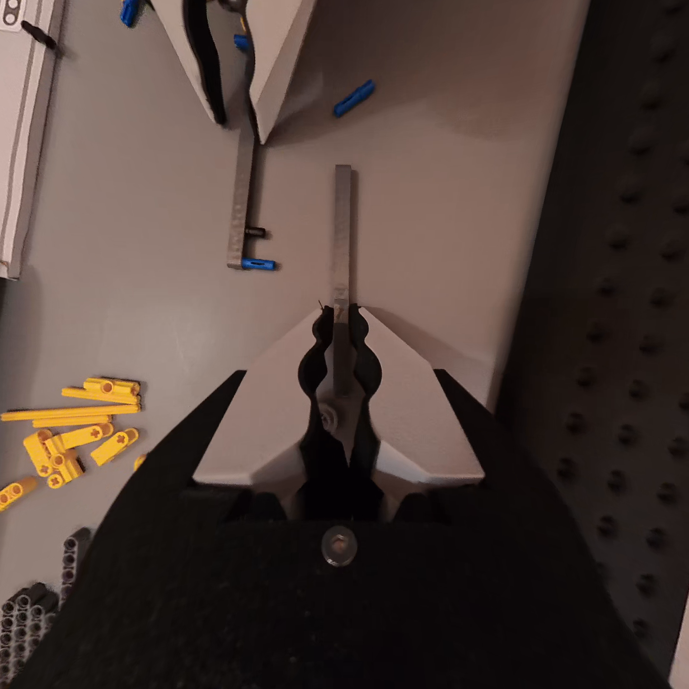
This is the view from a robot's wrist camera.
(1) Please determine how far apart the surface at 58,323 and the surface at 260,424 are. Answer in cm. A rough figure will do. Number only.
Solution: 16
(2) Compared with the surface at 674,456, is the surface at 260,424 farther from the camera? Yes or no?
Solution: No
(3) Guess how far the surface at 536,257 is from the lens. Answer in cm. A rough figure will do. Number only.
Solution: 15
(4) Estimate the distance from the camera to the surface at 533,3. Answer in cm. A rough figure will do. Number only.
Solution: 15
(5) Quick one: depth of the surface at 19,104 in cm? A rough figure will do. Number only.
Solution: 15
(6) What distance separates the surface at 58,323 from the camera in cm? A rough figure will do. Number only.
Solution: 15
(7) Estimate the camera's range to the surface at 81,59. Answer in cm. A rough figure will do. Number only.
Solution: 15
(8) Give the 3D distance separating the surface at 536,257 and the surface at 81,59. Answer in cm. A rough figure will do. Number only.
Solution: 26
